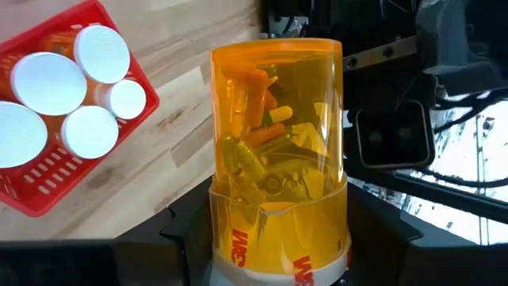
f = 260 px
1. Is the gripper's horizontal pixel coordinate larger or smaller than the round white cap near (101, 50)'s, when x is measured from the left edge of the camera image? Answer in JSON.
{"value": "larger"}
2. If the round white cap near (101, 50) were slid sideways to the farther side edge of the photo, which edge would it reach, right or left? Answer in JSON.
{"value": "right"}
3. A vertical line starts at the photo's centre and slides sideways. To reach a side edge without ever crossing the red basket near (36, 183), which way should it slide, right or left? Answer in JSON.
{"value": "right"}
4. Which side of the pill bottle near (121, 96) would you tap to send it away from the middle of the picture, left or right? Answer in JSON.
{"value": "right"}
